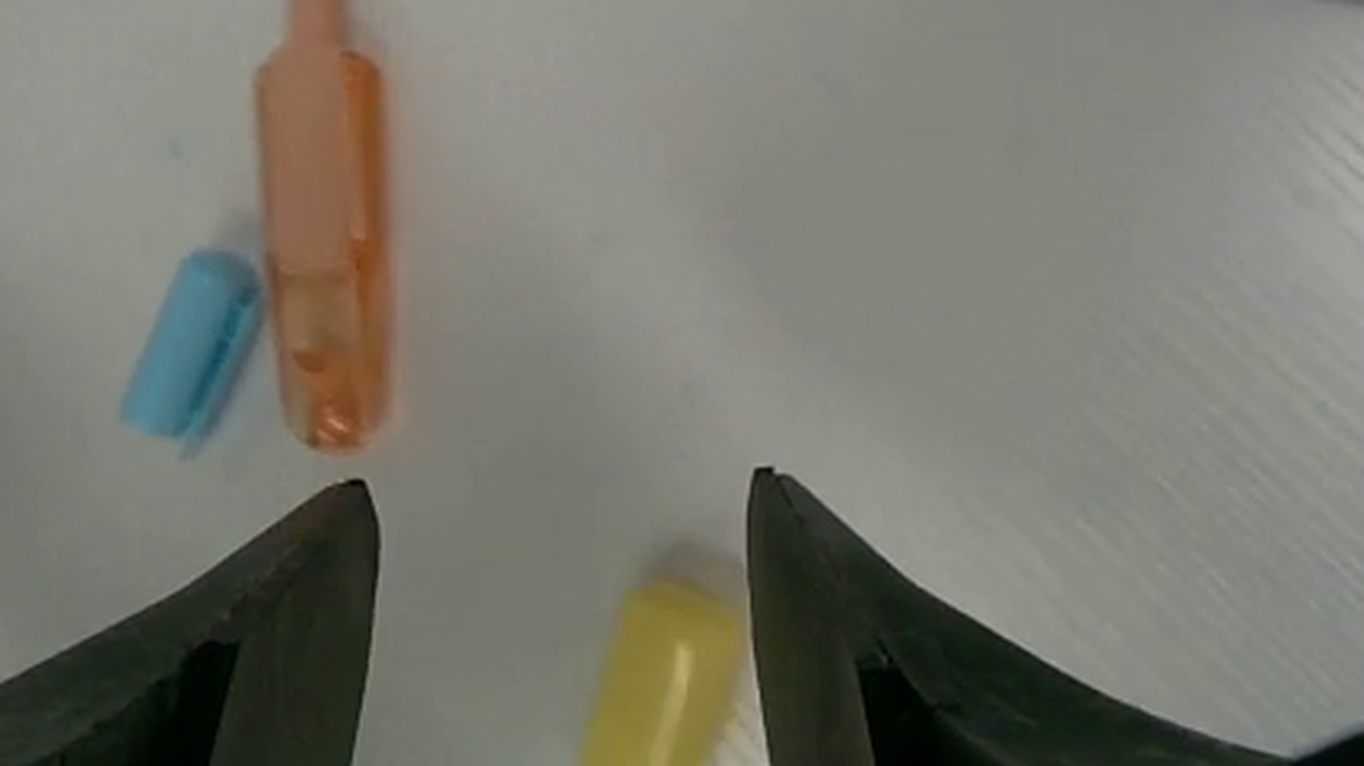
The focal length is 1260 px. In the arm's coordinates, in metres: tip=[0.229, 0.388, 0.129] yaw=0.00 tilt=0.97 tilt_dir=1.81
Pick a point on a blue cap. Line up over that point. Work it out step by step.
Blue cap: pixel (211, 309)
Spot straight below the gripper: (754, 465)
Offset right in the image ≈ -0.115 m
Offset up in the image ≈ 0.034 m
Image right, in the arm's axes = (cos(yaw), sin(yaw)) = (cos(0.00), sin(0.00)) = (1.000, 0.000)
Image up, in the arm's axes = (-sin(yaw), cos(yaw)) = (0.000, 1.000)
Move = offset right · image right + offset up · image up = -0.115 · (1.000, 0.000) + 0.034 · (0.000, 1.000) = (-0.115, 0.034) m
Target = tip + move = (0.229, 0.388) + (-0.115, 0.034) = (0.114, 0.422) m
Length of the move = √((-0.115)² + 0.034²) = 0.120 m
Lined up already (within 0.02 m)? 0.120 ≥ 0.02, so no
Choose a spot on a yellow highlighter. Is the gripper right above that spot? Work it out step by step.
Yellow highlighter: pixel (678, 643)
Spot straight below the gripper: (754, 465)
Offset right in the image ≈ -0.013 m
Offset up in the image ≈ -0.032 m
Image right, in the arm's axes = (cos(yaw), sin(yaw)) = (cos(0.00), sin(0.00)) = (1.000, 0.000)
Image up, in the arm's axes = (-sin(yaw), cos(yaw)) = (0.000, 1.000)
Move = offset right · image right + offset up · image up = -0.013 · (1.000, 0.000) + (-0.032) · (0.000, 1.000) = (-0.013, -0.032) m
Target = tip + move = (0.229, 0.388) + (-0.013, -0.032) = (0.216, 0.356) m
Length of the move = √((-0.013)² + (-0.032)²) = 0.035 m
Lined up (within 0.02 m)? 0.035 ≥ 0.02, so no
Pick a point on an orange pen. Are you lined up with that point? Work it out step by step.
Orange pen: pixel (319, 87)
Spot straight below the gripper: (754, 465)
Offset right in the image ≈ -0.086 m
Offset up in the image ≈ 0.079 m
Image right, in the arm's axes = (cos(yaw), sin(yaw)) = (cos(0.00), sin(0.00)) = (1.000, 0.000)
Image up, in the arm's axes = (-sin(yaw), cos(yaw)) = (0.000, 1.000)
Move = offset right · image right + offset up · image up = -0.086 · (1.000, 0.000) + 0.079 · (0.000, 1.000) = (-0.086, 0.079) m
Target = tip + move = (0.229, 0.388) + (-0.086, 0.079) = (0.143, 0.467) m
Length of the move = √((-0.086)² + 0.079²) = 0.117 m
Lined up (within 0.02 m)? 0.117 ≥ 0.02, so no
